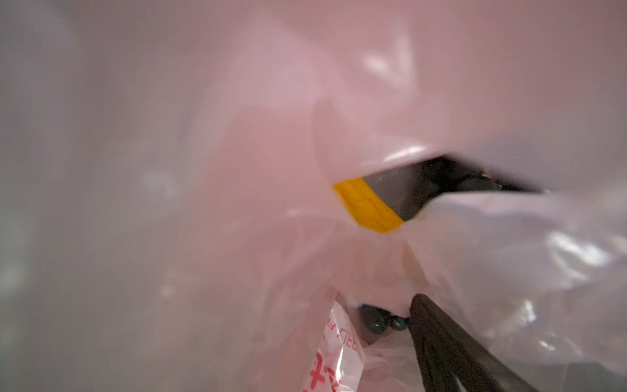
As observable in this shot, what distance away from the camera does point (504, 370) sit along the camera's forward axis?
5.4 centimetres

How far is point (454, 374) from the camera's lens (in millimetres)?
68

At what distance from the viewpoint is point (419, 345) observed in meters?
0.085

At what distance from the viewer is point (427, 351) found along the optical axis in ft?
0.264
